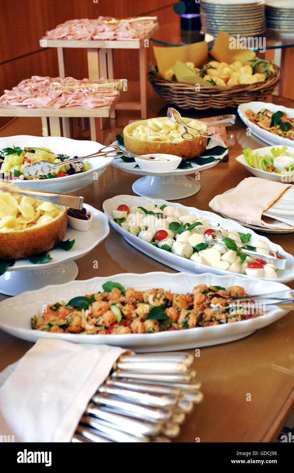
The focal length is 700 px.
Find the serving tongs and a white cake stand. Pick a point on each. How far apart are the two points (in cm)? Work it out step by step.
Serving tongs: at (52, 166), depth: about 169.0 cm
White cake stand: at (169, 179), depth: about 186.6 cm
Difference in the image plane: about 28.8 cm
Depth difference = 186.6 - 169.0 = 17.6 cm
Straight-line distance = sqrt(difference in the image plane^2 + depth difference^2) = sqrt(28.8^2 + 17.6^2) = 33.8 cm
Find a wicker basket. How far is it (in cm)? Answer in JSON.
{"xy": [212, 93], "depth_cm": 238.1}
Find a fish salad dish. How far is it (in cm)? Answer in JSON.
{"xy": [143, 311], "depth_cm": 131.4}
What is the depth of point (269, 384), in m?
1.274
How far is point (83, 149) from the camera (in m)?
1.820
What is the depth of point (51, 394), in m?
1.177
